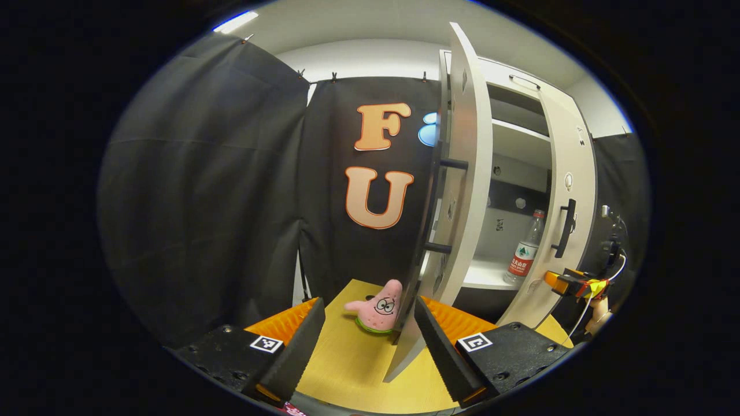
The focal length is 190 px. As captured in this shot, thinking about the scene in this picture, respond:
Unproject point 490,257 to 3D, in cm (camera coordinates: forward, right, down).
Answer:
(59.5, 47.9, 21.0)

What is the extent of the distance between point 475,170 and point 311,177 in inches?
34.74

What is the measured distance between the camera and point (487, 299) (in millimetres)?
501

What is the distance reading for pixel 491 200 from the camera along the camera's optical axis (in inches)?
23.02

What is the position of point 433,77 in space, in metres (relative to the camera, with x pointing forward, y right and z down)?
(0.771, 0.385, -0.905)

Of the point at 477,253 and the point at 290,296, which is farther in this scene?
the point at 290,296

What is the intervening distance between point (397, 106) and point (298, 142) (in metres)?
0.565

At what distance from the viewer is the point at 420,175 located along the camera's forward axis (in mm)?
799

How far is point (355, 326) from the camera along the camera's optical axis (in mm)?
535

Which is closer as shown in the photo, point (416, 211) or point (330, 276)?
point (416, 211)

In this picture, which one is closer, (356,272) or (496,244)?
(496,244)

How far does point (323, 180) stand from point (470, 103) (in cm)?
85.4

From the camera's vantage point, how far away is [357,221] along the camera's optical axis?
2.960 feet

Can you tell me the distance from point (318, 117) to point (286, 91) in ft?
0.869

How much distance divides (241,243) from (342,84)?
113.8cm

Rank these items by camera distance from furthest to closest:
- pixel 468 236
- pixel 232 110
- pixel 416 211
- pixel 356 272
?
1. pixel 356 272
2. pixel 416 211
3. pixel 232 110
4. pixel 468 236

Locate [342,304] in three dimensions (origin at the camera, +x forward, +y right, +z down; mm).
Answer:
(672, -110, 438)

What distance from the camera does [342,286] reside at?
3.205 feet

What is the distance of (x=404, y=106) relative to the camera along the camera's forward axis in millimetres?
806

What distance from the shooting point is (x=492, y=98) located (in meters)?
0.391

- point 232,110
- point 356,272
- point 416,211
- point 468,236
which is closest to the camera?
point 468,236

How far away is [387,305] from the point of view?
0.505 metres

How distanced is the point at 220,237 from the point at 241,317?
0.438m
